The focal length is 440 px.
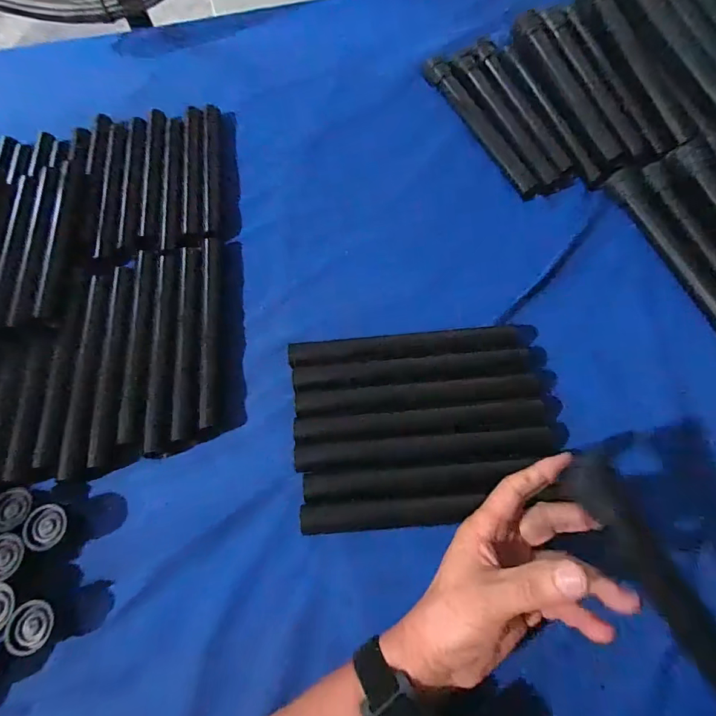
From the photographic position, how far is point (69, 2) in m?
0.611

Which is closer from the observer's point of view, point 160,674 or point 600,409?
point 160,674

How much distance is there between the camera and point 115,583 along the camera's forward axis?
1.217ft

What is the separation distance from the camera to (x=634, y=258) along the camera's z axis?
0.466 metres

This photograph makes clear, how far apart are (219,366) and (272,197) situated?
235 mm

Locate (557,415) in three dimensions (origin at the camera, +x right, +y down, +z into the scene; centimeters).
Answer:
(18.4, 5.3, 40.9)

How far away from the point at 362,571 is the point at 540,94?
1.978ft

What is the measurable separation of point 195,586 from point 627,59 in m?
0.746

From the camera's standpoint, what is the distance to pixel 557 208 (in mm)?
503

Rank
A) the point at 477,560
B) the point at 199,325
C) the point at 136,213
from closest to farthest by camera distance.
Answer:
the point at 477,560 → the point at 199,325 → the point at 136,213

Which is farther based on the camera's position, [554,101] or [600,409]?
[554,101]

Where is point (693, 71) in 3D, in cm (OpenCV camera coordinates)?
(38.7, -33.1, 51.2)

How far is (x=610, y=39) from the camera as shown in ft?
1.822

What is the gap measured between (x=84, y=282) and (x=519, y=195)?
1.642 ft

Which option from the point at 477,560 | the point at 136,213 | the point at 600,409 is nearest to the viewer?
the point at 477,560

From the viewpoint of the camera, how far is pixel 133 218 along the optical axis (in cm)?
53.2

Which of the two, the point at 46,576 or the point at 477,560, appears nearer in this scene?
the point at 477,560

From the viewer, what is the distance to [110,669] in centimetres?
35.0

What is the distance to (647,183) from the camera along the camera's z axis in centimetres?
49.0

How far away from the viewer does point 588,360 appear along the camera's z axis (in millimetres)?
425

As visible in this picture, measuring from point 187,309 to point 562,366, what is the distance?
383mm

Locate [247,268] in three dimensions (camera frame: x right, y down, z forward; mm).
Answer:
(-125, -101, 503)

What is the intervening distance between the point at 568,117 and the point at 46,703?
30.42 inches
